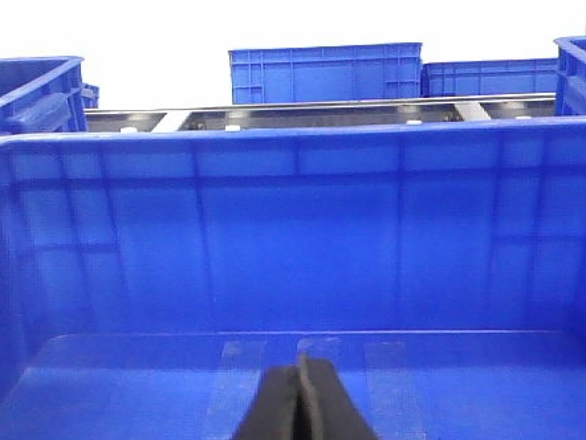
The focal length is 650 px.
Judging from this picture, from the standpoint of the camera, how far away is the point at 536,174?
0.440 metres

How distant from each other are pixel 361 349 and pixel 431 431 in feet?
0.291

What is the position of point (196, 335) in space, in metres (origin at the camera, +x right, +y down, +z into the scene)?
(-0.074, 0.089, 0.500)

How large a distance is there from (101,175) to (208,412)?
178 millimetres

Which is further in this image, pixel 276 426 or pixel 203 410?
pixel 203 410

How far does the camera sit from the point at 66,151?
0.449m

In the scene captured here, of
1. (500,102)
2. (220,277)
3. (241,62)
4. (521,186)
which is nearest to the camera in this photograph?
(521,186)

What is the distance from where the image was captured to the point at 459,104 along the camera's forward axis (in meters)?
1.107

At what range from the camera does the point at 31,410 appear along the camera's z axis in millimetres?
431

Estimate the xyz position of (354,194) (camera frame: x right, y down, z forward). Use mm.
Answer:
(42, -18, 449)

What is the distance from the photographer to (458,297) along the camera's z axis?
479 millimetres

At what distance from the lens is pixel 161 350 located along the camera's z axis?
48.7 centimetres

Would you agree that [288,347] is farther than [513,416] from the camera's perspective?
Yes

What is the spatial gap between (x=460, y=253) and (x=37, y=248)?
0.306 meters

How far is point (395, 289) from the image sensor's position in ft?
1.568

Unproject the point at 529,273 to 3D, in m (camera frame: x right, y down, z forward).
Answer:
(0.169, 0.038, 0.469)

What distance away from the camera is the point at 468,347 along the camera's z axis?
0.473 metres

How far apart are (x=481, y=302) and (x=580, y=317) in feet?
0.222

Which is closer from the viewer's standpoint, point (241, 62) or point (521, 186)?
point (521, 186)

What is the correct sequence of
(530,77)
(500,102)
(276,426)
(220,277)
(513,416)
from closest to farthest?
(276,426)
(513,416)
(220,277)
(500,102)
(530,77)

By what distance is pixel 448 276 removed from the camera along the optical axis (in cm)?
47.2

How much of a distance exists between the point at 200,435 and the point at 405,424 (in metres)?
0.128

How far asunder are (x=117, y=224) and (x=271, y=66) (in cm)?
107.3
